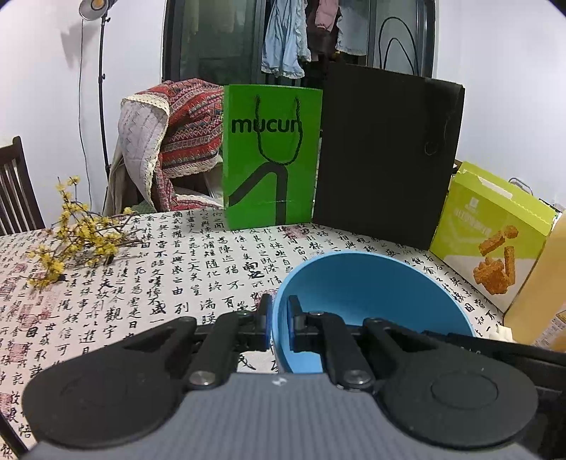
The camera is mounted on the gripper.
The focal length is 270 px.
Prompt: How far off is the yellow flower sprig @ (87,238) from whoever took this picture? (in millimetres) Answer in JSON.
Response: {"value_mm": 374}

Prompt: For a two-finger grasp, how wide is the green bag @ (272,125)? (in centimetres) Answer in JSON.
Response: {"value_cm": 18.0}

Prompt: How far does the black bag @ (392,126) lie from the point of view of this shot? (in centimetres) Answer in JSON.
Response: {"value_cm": 42.3}

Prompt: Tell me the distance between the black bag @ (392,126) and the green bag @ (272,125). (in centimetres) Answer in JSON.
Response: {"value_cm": 21.9}

